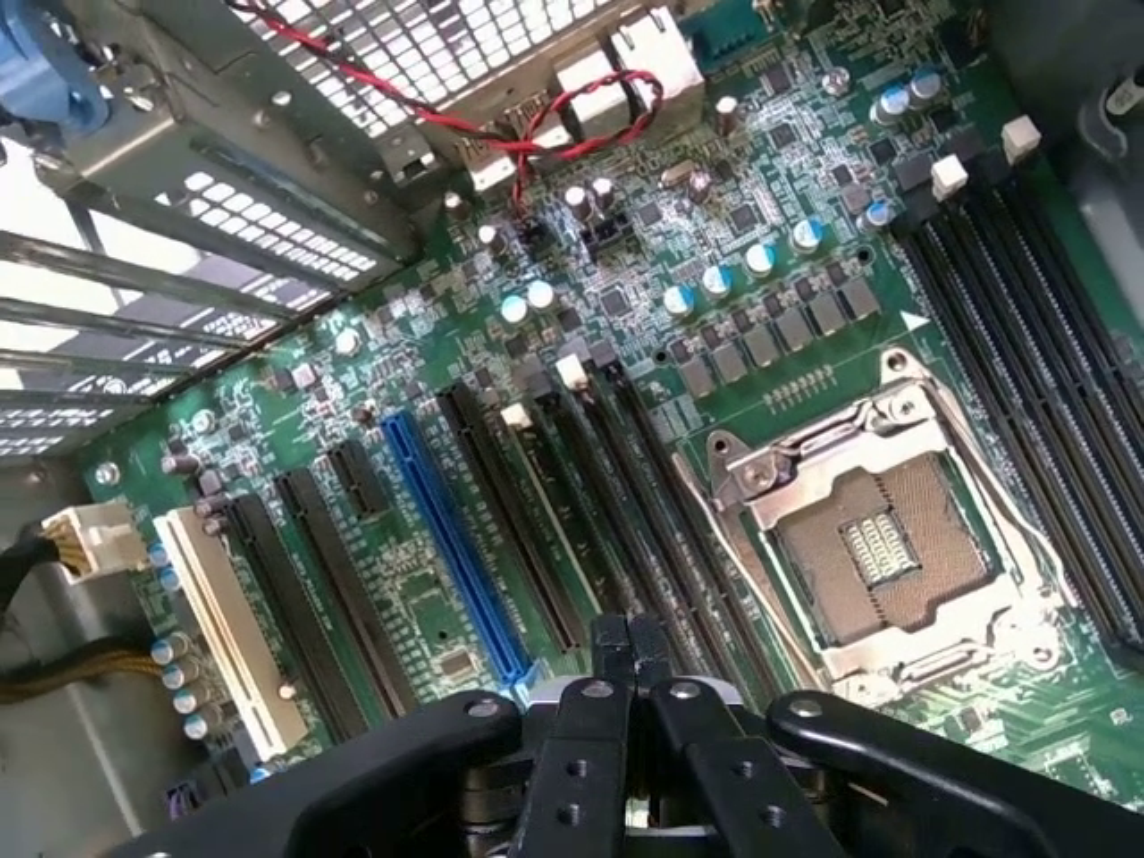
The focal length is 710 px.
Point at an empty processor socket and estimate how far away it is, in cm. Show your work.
Position in the image: (876, 555)
Opposite edges: (819, 419), (951, 672)
Size in the image = sqrt((951 - 819)^2 + (672 - 419)^2) = 285 px
True size ≈ 8.3 cm
Depth = focal length * true size / size in the image = 710 * 8.3 / 285 = 20.7 cm
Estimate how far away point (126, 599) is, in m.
0.240
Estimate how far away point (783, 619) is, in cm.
21.1
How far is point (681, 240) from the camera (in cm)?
21.4
